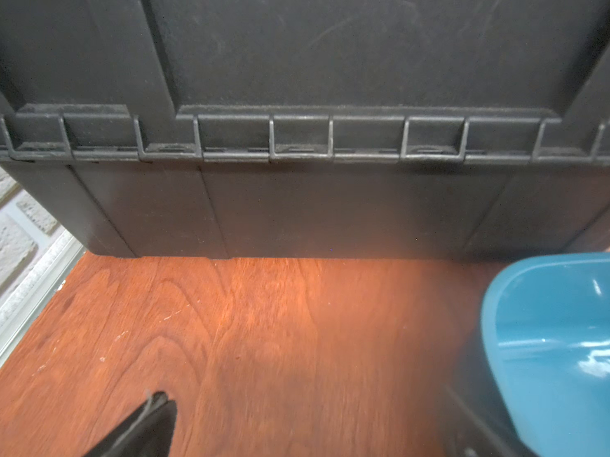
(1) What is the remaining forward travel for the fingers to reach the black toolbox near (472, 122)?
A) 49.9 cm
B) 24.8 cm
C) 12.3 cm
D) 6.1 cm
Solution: D)
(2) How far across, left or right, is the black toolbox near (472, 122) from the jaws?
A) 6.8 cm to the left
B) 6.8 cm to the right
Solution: B)
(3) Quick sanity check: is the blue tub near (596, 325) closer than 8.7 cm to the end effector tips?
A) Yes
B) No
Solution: B)
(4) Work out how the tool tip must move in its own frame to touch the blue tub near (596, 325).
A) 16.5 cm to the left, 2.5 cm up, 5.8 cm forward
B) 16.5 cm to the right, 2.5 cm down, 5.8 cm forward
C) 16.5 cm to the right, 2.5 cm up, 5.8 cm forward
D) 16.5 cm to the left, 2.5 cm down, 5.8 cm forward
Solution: B)
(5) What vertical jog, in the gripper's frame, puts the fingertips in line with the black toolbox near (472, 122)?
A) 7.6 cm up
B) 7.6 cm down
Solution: A)
